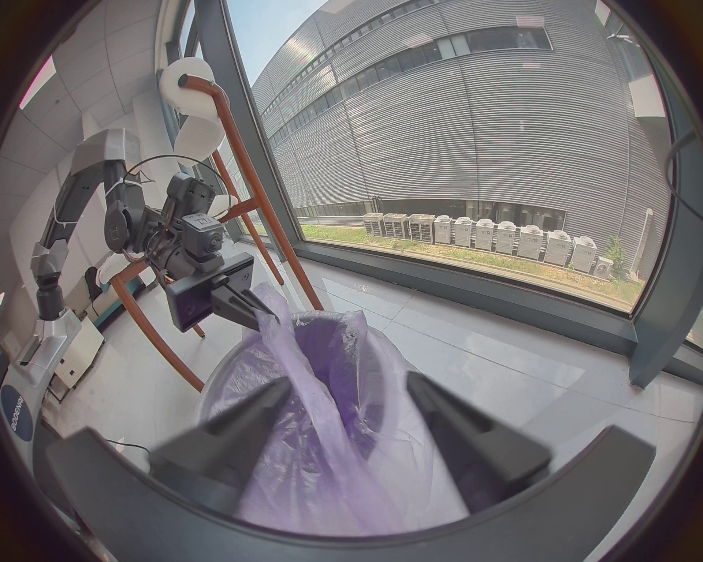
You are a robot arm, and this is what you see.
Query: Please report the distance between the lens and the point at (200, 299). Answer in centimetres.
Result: 15.3 centimetres
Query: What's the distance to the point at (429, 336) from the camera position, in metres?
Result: 0.432 metres
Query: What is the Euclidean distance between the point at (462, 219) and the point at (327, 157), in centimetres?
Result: 52.0 centimetres
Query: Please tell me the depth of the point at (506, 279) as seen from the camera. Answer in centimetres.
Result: 42.0 centimetres
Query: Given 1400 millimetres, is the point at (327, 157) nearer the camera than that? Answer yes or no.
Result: Yes
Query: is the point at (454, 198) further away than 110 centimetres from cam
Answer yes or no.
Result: No
